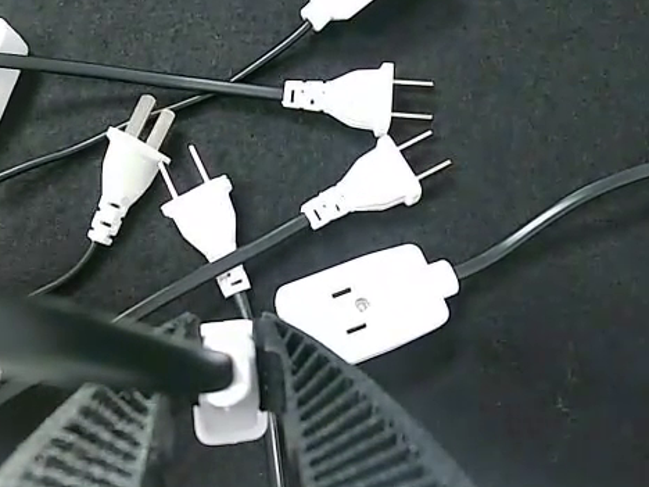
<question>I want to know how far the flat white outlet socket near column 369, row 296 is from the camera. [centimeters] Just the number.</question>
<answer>19.7</answer>
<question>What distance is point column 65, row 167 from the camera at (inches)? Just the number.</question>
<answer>8.9</answer>
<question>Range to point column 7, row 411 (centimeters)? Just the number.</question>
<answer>20.5</answer>
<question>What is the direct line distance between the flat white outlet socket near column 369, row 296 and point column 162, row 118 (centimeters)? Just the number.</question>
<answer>9.5</answer>
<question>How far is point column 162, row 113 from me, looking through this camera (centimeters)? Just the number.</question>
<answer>21.9</answer>
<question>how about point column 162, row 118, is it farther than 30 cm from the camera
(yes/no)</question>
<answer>no</answer>
